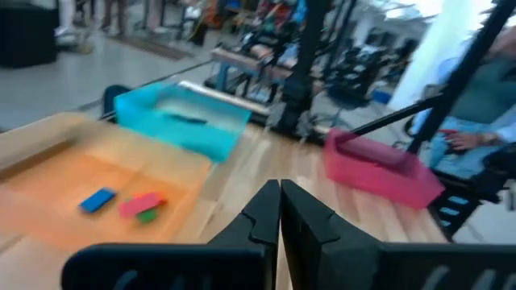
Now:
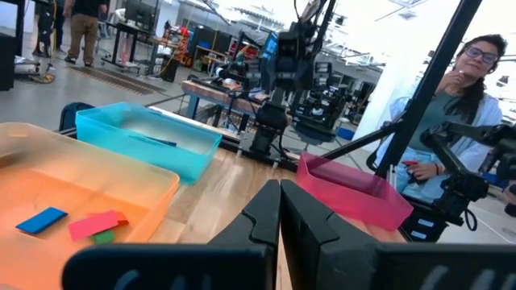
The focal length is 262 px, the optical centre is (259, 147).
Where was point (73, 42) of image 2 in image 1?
[106, 10]
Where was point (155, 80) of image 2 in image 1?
[185, 45]
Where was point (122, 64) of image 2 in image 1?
[153, 29]
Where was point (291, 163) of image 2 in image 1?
[319, 138]
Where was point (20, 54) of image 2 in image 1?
[61, 25]
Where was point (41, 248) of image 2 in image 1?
[99, 224]
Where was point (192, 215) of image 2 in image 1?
[222, 194]
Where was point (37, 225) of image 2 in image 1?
[94, 204]
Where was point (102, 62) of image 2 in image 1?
[134, 29]
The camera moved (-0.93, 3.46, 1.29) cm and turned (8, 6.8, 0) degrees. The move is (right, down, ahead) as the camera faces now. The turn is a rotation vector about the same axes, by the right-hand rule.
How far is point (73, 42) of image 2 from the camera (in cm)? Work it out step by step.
Same point in image 1: (106, 10)
Lens distortion: small
Without the rotation = (106, 10) rotated by (-8, -6.8, 0) degrees = (73, 45)
Parallax in y = 45 - 42 = 3 px, too small to triangulate
Depth ~ 398.8 cm
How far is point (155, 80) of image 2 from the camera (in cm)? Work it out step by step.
Same point in image 1: (185, 45)
Lens distortion: small
Without the rotation = (185, 45) rotated by (-8, -6.8, 0) degrees = (154, 82)
Parallax in y = 82 - 80 = 2 px, too small to triangulate
Depth ~ 530.6 cm
